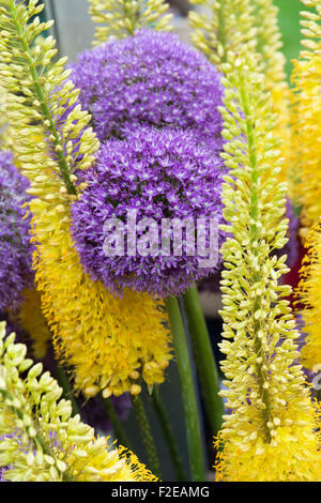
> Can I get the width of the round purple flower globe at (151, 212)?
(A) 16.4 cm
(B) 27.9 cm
(A) 16.4 cm
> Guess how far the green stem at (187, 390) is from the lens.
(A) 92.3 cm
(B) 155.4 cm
(A) 92.3 cm
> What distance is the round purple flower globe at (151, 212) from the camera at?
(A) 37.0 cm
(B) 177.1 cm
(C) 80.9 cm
(C) 80.9 cm
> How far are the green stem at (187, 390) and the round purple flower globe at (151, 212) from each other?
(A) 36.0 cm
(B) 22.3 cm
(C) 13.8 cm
(B) 22.3 cm
